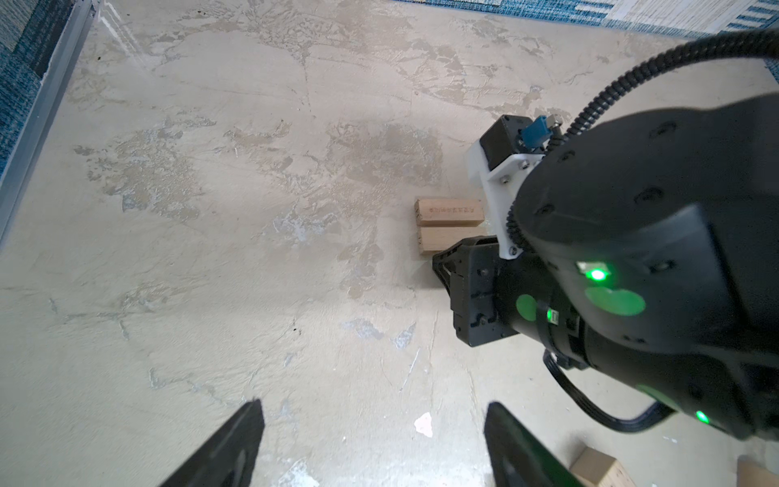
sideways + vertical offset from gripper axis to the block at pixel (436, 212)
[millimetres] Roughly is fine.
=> right: 72; down: 25
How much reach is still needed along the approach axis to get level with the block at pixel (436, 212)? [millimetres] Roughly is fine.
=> 216
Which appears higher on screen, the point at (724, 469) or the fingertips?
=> the fingertips
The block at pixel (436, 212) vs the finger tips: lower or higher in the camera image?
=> higher
